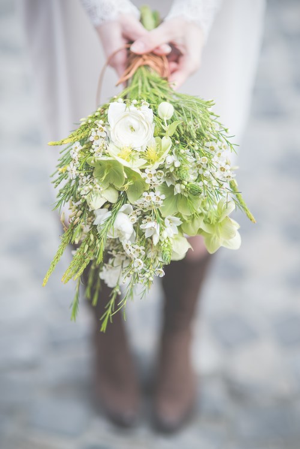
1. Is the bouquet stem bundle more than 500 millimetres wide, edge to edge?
No
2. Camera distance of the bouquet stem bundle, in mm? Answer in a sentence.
Its depth is about 958 millimetres.
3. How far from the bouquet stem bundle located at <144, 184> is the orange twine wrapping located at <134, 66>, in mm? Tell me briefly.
237 millimetres or so.
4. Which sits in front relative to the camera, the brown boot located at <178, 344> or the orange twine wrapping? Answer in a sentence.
That would be the orange twine wrapping.
